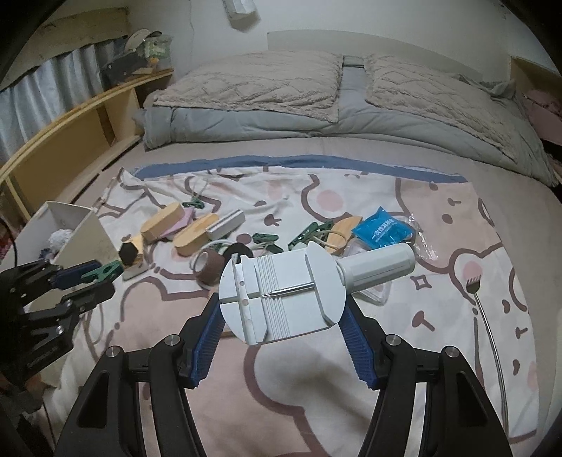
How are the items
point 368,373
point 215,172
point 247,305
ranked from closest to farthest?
point 368,373 < point 247,305 < point 215,172

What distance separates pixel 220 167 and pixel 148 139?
1.534 ft

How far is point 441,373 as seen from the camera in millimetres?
54

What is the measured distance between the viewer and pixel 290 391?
177mm

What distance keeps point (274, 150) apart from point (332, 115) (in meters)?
0.228

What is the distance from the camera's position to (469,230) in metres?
0.289

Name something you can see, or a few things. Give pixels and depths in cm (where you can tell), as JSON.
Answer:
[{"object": "grey cylinder handle", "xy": [379, 268], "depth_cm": 10.5}, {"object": "blue packet", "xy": [383, 232], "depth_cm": 26.8}, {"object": "fork", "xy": [475, 288]}]

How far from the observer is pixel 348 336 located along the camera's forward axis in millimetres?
95

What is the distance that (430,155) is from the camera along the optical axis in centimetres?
51.1

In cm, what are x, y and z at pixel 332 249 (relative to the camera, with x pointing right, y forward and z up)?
(6.6, 28.5, -0.9)

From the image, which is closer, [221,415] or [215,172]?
[221,415]

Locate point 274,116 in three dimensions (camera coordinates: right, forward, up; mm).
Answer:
(-26, 606, 397)

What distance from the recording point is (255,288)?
10.4cm

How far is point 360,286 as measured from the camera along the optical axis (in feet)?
0.352

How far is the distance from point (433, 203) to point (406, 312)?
9.69 inches

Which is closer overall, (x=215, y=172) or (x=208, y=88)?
(x=215, y=172)

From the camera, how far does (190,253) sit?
317 mm

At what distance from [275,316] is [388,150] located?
61.9 cm
